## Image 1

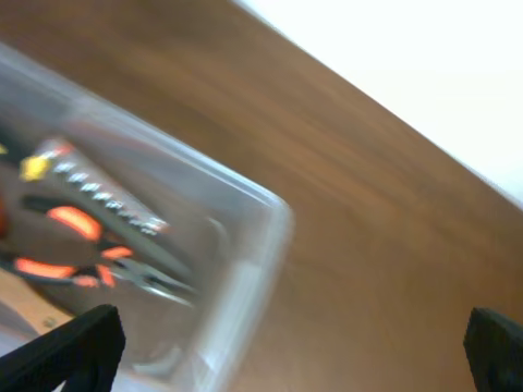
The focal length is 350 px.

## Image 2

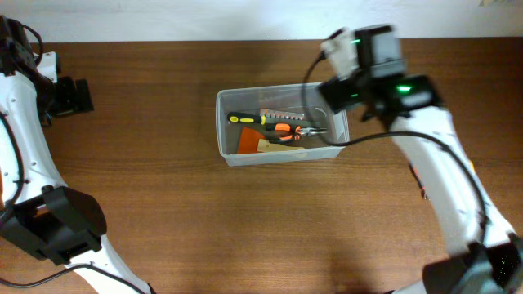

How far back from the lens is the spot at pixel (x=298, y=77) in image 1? Approximately 42.5 centimetres.
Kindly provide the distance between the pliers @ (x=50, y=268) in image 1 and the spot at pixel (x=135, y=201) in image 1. Approximately 8.8 centimetres.
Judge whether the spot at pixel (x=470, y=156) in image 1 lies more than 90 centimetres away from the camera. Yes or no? No.
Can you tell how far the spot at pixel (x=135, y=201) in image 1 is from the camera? Approximately 34.6 centimetres.
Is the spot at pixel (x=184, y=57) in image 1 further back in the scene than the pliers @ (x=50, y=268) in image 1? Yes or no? Yes.
